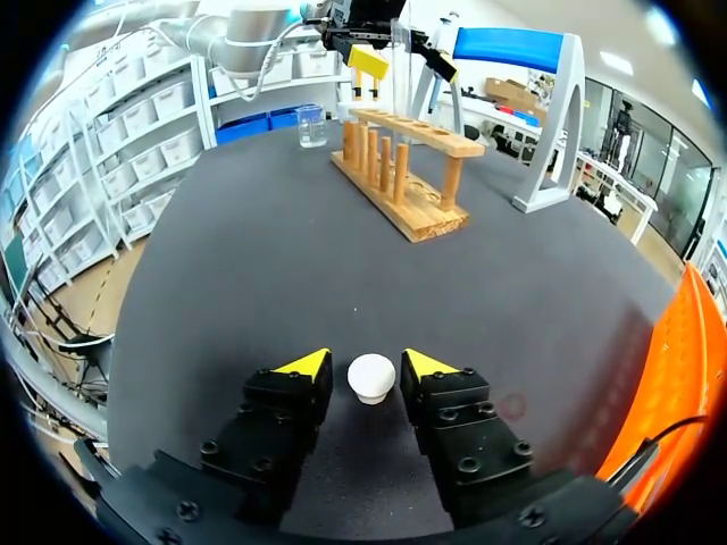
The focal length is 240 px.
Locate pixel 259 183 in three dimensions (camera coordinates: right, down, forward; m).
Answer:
(-0.160, -0.120, 0.312)

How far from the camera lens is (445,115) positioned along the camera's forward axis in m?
2.421

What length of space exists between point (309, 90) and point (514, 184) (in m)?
2.280

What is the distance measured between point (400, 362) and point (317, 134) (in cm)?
44.6

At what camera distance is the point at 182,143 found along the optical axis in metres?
1.220

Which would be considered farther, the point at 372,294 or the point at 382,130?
the point at 382,130

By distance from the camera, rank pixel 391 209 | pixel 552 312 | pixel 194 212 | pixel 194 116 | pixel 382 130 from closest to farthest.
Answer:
pixel 552 312
pixel 391 209
pixel 194 212
pixel 382 130
pixel 194 116

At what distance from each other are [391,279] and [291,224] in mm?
121

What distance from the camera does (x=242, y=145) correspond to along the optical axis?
51.7 centimetres

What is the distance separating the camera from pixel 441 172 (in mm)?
335

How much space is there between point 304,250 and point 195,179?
0.363m

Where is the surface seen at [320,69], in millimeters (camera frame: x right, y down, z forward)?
(-348, -1432, 1298)

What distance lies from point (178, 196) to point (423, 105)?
0.488 m

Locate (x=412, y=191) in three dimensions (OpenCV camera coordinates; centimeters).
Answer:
(4.8, -8.0, 24.9)

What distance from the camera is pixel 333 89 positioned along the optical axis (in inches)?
73.46

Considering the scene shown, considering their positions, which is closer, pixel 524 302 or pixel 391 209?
pixel 524 302

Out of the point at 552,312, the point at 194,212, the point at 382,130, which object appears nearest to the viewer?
the point at 552,312

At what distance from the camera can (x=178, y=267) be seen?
186mm

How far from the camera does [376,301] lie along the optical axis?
16.1 centimetres

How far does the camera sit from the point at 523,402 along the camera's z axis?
0.102 metres

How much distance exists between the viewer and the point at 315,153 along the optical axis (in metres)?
0.401

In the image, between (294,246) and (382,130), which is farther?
(382,130)

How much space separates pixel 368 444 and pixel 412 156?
0.414m
